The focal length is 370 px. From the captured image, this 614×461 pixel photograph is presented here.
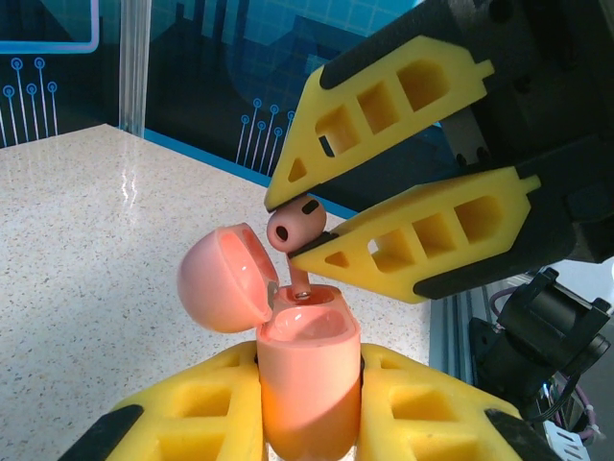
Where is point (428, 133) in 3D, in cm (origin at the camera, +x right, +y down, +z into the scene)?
(21.1, -16.7, 64.8)

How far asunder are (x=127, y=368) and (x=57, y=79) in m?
0.547

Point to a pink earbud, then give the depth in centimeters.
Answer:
[297,223], 10.5 centimeters

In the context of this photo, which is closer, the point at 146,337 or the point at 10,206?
the point at 146,337

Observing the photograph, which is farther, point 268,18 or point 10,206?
point 268,18

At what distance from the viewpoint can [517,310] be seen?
1.226 feet

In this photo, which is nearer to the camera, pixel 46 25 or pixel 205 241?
pixel 205 241

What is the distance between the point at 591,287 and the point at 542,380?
0.121 m

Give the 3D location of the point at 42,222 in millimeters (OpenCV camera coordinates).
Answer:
(-331, -10, 464)

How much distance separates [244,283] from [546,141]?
0.289 feet

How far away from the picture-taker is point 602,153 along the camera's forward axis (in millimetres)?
82

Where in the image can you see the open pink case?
[307,336]

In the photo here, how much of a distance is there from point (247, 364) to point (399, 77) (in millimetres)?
75

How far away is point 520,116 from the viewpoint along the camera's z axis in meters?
0.104

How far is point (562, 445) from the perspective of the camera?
38.9 cm

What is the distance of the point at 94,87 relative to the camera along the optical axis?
2.312 feet

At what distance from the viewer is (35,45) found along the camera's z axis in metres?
0.573

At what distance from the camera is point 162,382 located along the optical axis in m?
0.070

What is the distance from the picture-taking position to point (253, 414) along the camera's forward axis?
62mm
